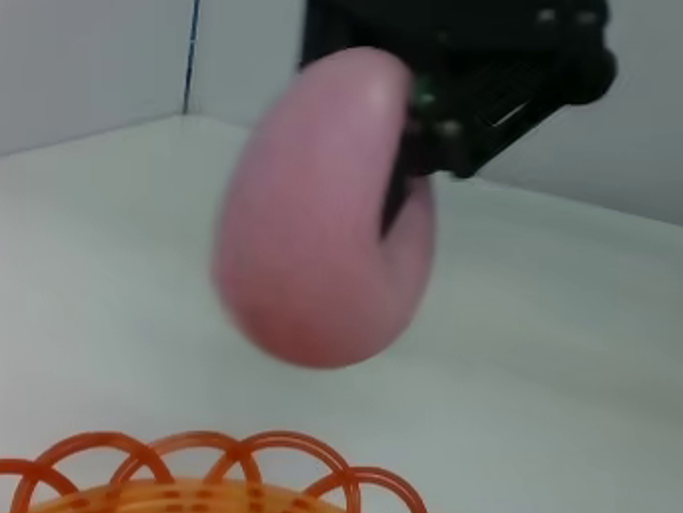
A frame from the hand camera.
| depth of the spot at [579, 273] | 25.7 inches |
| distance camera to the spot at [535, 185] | 32.2 inches |
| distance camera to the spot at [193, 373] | 17.9 inches |
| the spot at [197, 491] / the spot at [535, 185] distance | 21.3 inches |
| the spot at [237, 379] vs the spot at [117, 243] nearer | The spot at [237, 379] |
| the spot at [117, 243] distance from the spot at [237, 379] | 6.2 inches |
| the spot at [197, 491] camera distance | 12.4 inches |
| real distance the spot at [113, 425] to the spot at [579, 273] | 12.7 inches |
